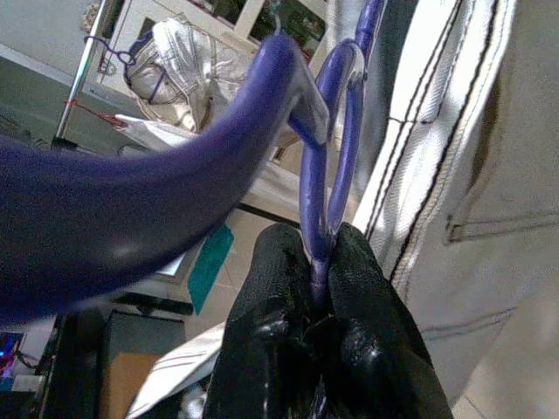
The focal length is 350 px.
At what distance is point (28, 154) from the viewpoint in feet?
0.164

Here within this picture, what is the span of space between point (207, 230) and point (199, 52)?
787mm

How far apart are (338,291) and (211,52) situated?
78.8 cm

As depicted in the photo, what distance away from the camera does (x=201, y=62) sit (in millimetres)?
771

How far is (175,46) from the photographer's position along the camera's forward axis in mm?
747

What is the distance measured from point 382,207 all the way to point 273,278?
0.057 metres

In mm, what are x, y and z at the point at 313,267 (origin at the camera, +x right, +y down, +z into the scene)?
(7, 13, 75)

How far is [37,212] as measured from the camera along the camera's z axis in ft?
0.157

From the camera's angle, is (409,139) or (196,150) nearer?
(196,150)

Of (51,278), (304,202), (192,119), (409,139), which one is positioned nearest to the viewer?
(51,278)

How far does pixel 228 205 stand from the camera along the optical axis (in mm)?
67

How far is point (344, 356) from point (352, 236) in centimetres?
2.8

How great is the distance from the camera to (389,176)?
0.363ft

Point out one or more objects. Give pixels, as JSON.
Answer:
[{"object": "purple plastic hanger", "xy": [319, 167]}]

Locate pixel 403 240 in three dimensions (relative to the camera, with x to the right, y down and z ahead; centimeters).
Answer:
(3.8, 1.1, 11.0)

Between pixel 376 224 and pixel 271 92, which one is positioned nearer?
pixel 271 92

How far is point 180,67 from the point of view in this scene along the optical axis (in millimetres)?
771

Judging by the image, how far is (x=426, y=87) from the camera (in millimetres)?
105
